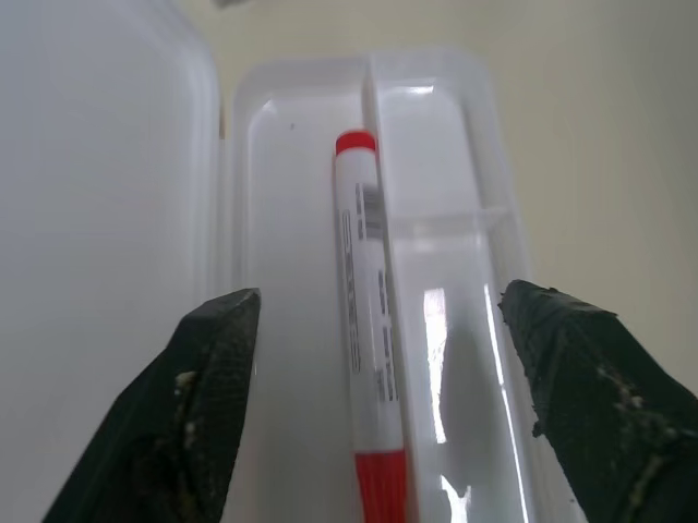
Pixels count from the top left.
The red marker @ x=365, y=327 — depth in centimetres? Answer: 12.3
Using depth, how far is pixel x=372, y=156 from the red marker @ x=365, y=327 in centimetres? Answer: 5.8
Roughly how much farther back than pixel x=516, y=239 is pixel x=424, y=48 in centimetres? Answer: 2.5
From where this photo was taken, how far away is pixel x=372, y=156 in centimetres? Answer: 14.3
